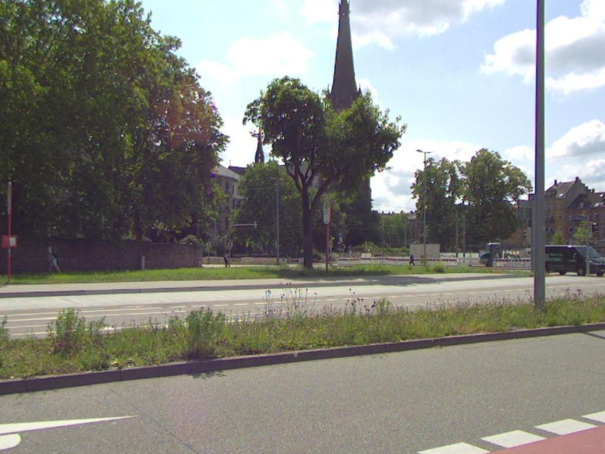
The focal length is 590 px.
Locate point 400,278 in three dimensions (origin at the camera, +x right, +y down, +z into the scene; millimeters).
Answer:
(4381, 2267, 28276)

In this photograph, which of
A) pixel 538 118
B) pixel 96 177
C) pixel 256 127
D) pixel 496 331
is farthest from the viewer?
pixel 96 177

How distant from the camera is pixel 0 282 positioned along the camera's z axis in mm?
19023

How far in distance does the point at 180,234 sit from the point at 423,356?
5712cm

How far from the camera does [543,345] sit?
943 centimetres

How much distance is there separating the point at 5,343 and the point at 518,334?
7.88m

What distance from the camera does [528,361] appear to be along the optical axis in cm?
804

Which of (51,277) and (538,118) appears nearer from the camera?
(538,118)

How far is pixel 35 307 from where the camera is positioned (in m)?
14.0

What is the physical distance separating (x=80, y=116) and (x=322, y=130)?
13569mm

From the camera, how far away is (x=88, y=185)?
3746 centimetres

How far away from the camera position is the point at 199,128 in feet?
149

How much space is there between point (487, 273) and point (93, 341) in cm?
2746

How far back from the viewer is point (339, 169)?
35.9 m

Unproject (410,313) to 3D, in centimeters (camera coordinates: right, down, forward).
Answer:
(177, 141, 1037)

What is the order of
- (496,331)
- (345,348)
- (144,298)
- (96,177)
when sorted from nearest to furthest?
(345,348)
(496,331)
(144,298)
(96,177)

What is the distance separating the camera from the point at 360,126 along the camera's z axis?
34.0 meters

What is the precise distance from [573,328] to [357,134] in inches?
917

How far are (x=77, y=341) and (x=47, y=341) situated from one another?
1.62 feet

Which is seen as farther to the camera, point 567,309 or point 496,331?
point 567,309

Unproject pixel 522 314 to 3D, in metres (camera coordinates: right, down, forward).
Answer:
(3.85, 1.52, 11.27)

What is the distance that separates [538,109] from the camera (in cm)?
1326

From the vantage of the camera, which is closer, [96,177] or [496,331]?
[496,331]
